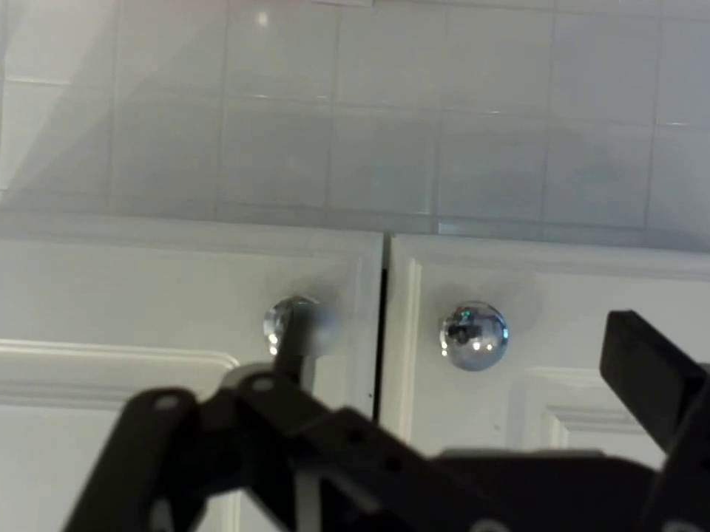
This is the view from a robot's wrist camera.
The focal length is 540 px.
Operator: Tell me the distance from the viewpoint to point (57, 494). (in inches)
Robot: Around 10.0 inches.
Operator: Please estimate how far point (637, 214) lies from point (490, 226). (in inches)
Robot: Around 6.2 inches.
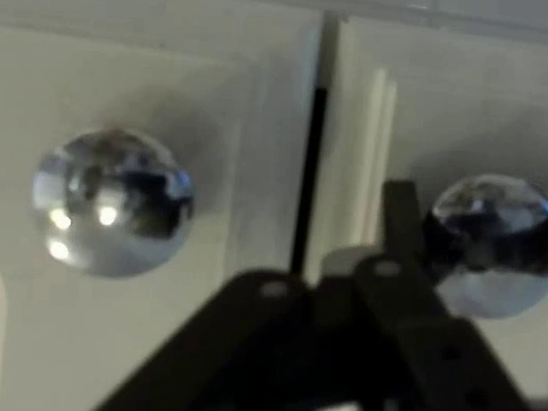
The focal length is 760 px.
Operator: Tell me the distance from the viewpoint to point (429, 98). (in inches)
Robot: Around 6.5 inches.
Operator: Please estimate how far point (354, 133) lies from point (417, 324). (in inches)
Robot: Around 3.0 inches.
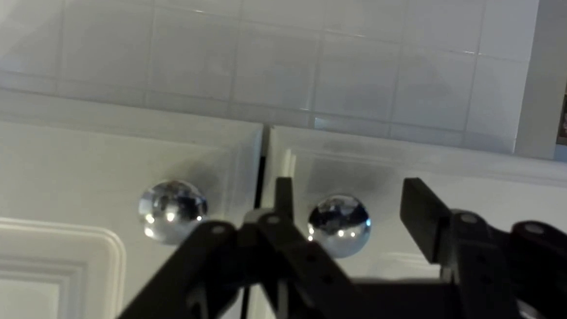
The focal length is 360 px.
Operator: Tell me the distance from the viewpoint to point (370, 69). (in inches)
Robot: Around 19.5 inches.
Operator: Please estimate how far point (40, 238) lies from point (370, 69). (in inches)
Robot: Around 17.0 inches.
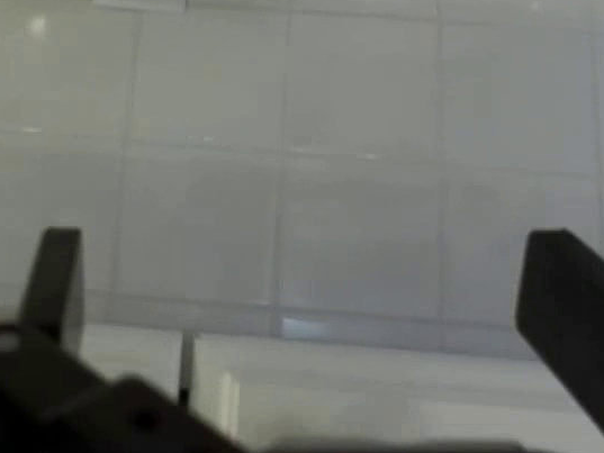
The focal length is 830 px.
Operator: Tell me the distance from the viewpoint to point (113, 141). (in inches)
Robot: Around 22.7 inches.
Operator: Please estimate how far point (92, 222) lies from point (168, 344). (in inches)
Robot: Around 12.9 inches.
